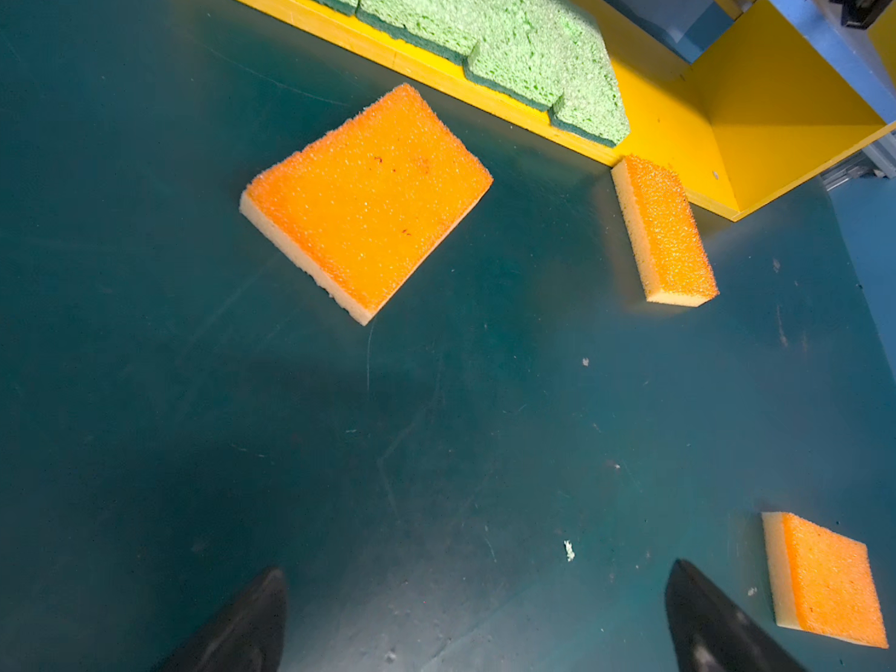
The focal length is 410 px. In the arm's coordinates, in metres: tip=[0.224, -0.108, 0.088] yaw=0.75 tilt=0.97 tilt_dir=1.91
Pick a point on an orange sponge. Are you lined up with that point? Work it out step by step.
Orange sponge: at (357, 207)
Spot straight below the gripper: (367, 560)
Error right in the picture ≈ -0.024 m
Error up in the picture ≈ 0.134 m
Picture right, in the arm's axes = (cos(yaw), sin(yaw)) = (cos(0.75), sin(0.75)) = (0.732, 0.682)
Picture up, in the arm's axes = (-sin(yaw), cos(yaw)) = (-0.682, 0.732)
Move = error right * picture right + error up * picture up = -0.024 * (0.732, 0.682) + 0.134 * (-0.682, 0.732) = (-0.109, 0.082) m
New position = tip + move = (0.224, -0.108) + (-0.109, 0.082) = (0.115, -0.026) m
Length of the move = sqrt((-0.109)^2 + 0.082^2) = 0.136 m
Lined up (within 0.02 m)? 0.136 >= 0.02, so no
